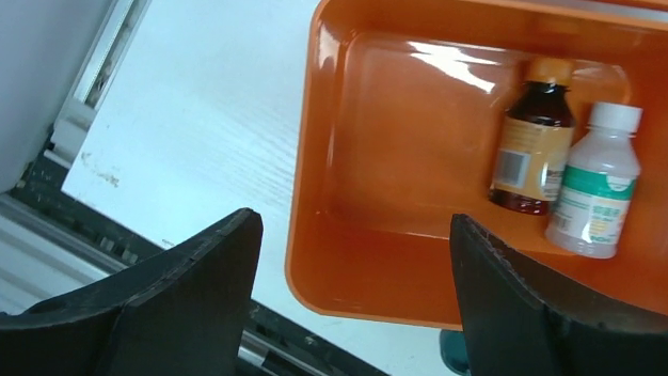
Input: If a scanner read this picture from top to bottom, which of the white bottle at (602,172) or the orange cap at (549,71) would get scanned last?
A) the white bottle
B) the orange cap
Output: A
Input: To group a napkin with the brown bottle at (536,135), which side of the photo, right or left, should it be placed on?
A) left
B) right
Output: B
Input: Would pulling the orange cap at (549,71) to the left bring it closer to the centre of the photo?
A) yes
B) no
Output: A
